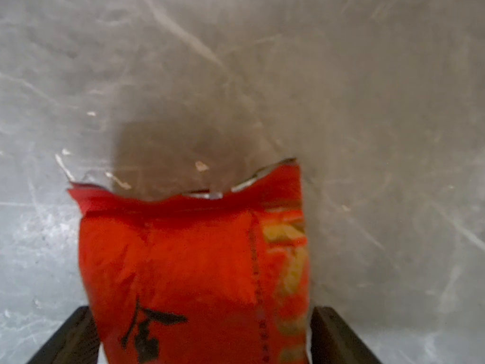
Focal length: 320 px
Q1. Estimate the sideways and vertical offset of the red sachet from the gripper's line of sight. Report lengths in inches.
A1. left: 0.1 in, then up: 1.2 in

